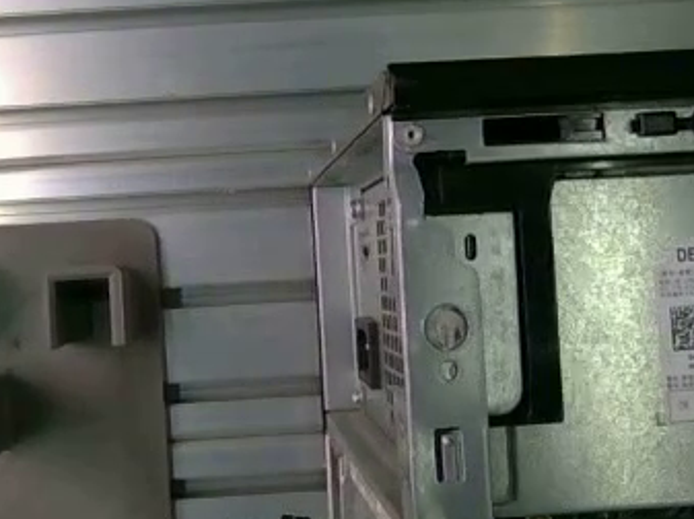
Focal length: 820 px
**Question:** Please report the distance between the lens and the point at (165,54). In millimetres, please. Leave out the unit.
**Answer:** 337

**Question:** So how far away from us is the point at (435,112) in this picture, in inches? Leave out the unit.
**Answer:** 7.0

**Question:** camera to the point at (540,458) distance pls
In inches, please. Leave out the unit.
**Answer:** 7.6

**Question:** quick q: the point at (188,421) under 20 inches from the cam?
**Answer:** yes

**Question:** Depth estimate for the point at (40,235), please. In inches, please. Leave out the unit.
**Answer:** 12.7

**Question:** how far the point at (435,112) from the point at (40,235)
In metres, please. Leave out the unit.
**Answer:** 0.206

